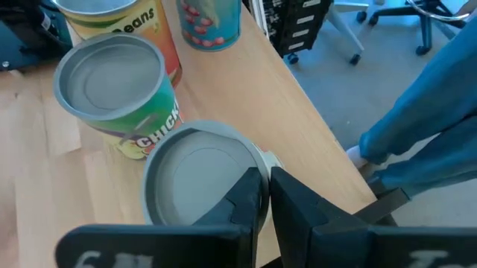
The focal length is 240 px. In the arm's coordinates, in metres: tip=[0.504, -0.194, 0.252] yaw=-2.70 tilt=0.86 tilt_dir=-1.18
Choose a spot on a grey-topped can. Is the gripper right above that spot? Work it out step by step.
Grey-topped can: pixel (195, 179)
Where the gripper would land: (238, 240)
Offset right in the image ~ -0.031 m
Offset up in the image ~ 0.002 m
Image right, in the arm's axes = (cos(yaw), sin(yaw)) = (cos(-2.70), sin(-2.70)) = (-0.904, -0.427)
Image up, in the arm's axes = (-sin(yaw), cos(yaw)) = (0.427, -0.904)
Move = offset right * image right + offset up * image up = -0.031 * (-0.904, -0.427) + 0.002 * (0.427, -0.904) = (0.029, 0.011) m
Target = tip + move = (0.504, -0.194) + (0.029, 0.011) = (0.533, -0.183) m
Distance to move = sqrt(0.029**2 + 0.011**2) = 0.031 m
Lined up (within 0.02 m)? 0.031 >= 0.02, so no
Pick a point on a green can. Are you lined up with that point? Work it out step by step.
Green can: pixel (112, 82)
Where the gripper would land: (238, 240)
Offset right in the image ~ -0.090 m
Offset up in the image ~ 0.066 m
Image right, in the arm's axes = (cos(yaw), sin(yaw)) = (cos(-2.70), sin(-2.70)) = (-0.904, -0.427)
Image up, in the arm's axes = (-sin(yaw), cos(yaw)) = (0.427, -0.904)
Move = offset right * image right + offset up * image up = -0.090 * (-0.904, -0.427) + 0.066 * (0.427, -0.904) = (0.110, -0.021) m
Target = tip + move = (0.504, -0.194) + (0.110, -0.021) = (0.614, -0.215) m
Distance to move = sqrt(0.110**2 + (-0.021)**2) = 0.112 m
Lined up (within 0.02 m)? 0.112 >= 0.02, so no
